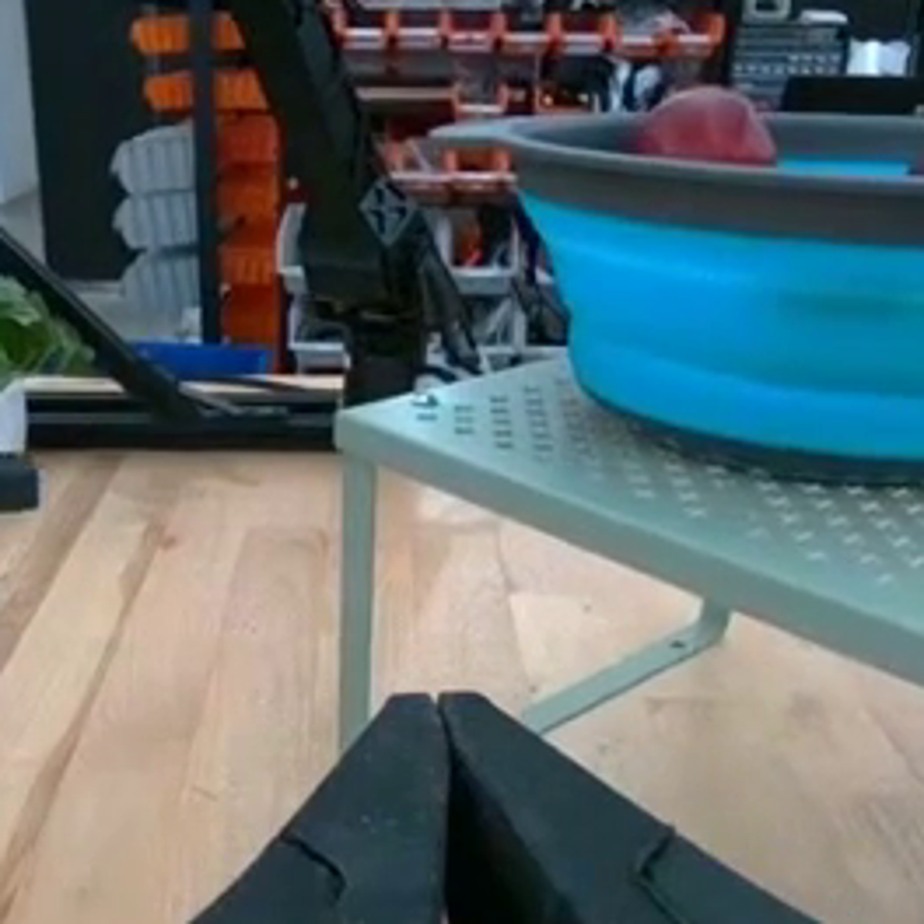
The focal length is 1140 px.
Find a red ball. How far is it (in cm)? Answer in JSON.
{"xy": [708, 124], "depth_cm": 36.3}
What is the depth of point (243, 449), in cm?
78.2
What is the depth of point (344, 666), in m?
0.386
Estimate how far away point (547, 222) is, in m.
0.305
